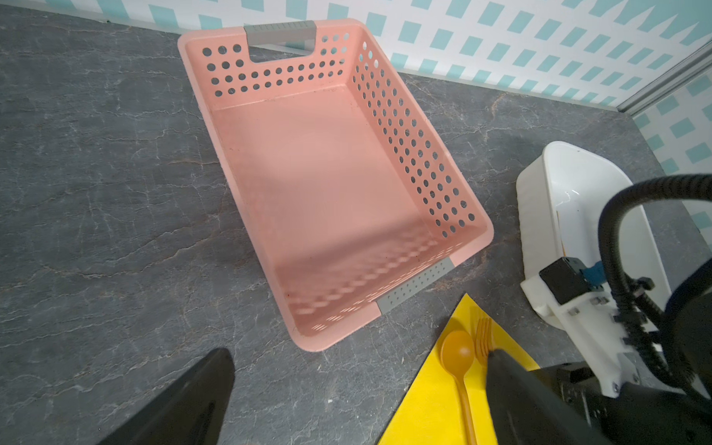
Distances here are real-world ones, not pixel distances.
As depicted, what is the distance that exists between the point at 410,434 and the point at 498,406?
210mm

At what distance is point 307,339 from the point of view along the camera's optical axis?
0.177 m

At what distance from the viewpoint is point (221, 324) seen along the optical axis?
0.241 m

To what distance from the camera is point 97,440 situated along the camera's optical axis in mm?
196

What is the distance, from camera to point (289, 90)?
34.4 cm

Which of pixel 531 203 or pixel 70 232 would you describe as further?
pixel 531 203

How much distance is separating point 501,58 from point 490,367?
0.563 meters

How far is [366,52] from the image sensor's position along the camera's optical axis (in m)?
0.326

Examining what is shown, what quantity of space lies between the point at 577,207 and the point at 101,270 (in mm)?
622

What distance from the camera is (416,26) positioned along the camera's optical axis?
41.2 cm

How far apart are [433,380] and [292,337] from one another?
0.570 ft

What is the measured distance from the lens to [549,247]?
12.01 inches

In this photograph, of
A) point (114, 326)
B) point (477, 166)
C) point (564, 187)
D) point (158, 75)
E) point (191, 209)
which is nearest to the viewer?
point (114, 326)

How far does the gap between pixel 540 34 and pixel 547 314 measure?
468 mm

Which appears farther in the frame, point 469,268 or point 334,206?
point 469,268

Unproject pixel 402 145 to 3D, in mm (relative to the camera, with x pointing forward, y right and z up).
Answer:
(323, 59, 91)

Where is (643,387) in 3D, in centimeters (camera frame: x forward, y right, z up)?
(17.9, 19.9, -10.7)

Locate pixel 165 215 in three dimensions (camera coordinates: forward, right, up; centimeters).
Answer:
(26.2, -19.2, 0.7)

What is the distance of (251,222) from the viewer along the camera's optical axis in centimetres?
19.7

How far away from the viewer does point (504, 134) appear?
0.442 metres

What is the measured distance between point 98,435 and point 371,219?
285mm

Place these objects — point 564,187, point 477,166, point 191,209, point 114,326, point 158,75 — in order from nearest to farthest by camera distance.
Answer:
point 114,326, point 191,209, point 158,75, point 477,166, point 564,187

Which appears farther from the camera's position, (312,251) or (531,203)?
(531,203)
